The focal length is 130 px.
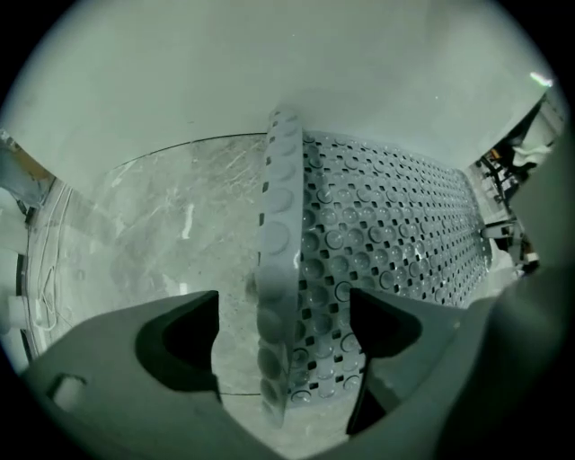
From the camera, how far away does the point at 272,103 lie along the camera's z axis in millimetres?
154

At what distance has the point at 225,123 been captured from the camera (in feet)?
0.554

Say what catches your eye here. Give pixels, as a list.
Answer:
- white wall [269,64]

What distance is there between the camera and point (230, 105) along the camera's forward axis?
149 millimetres

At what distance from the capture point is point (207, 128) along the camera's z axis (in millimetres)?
170

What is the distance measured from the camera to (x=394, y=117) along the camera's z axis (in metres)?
0.160

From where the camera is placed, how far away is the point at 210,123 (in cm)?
16.5

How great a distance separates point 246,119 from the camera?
0.555 ft

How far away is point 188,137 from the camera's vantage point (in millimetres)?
173
